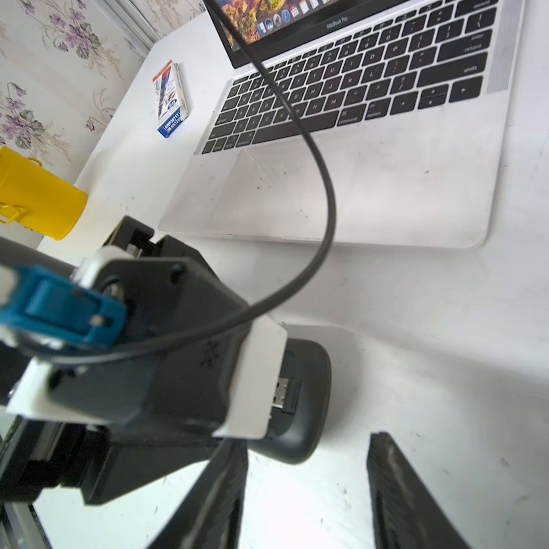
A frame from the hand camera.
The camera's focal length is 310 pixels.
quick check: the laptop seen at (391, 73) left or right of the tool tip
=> The answer is right.
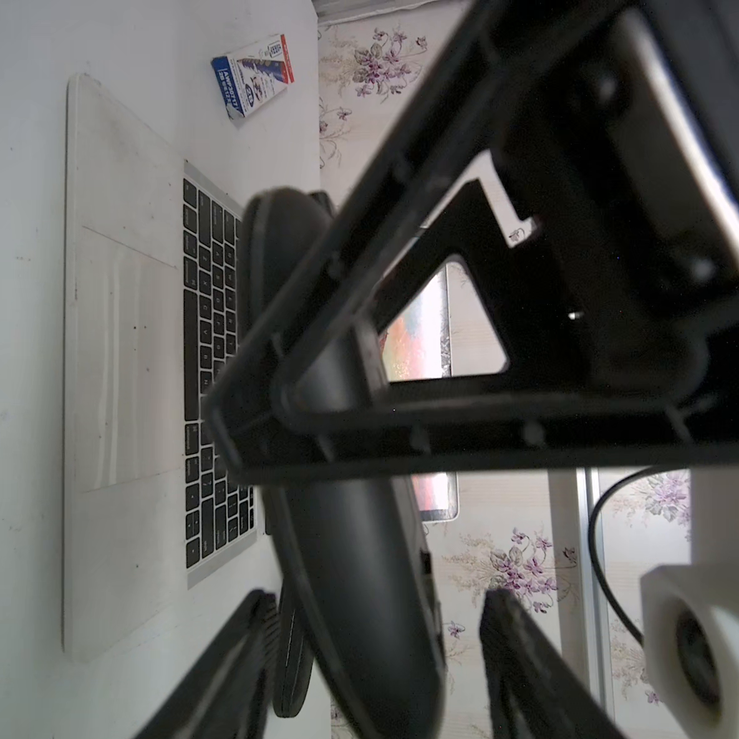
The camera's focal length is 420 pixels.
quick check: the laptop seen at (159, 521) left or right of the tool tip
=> The answer is left.
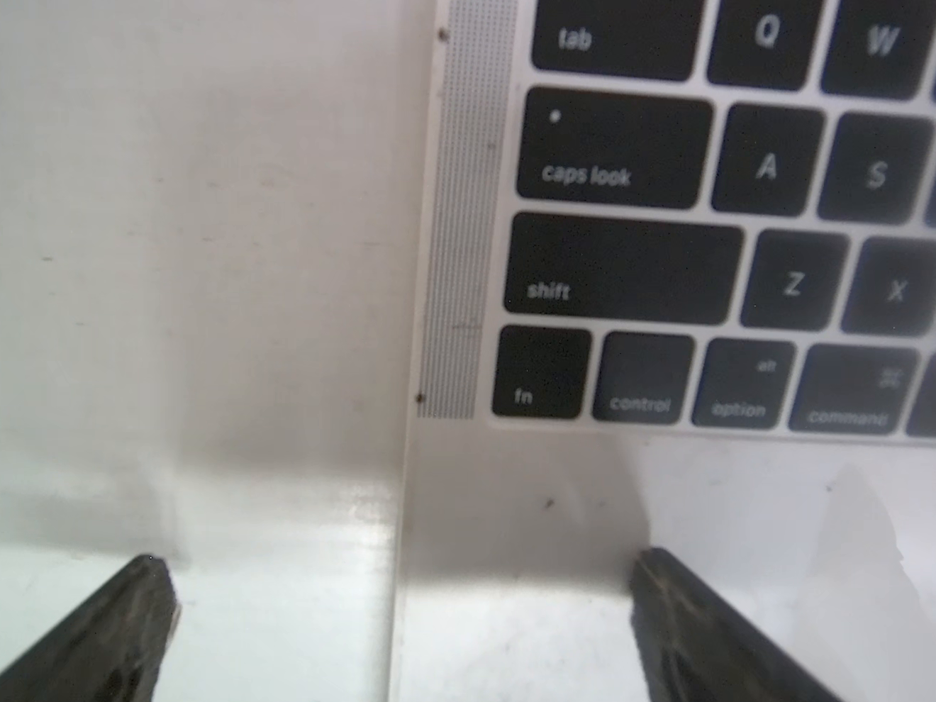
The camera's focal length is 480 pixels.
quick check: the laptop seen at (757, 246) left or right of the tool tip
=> The answer is right.
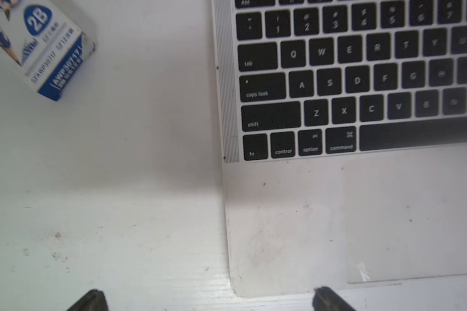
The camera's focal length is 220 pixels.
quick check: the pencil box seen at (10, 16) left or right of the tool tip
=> The answer is left.
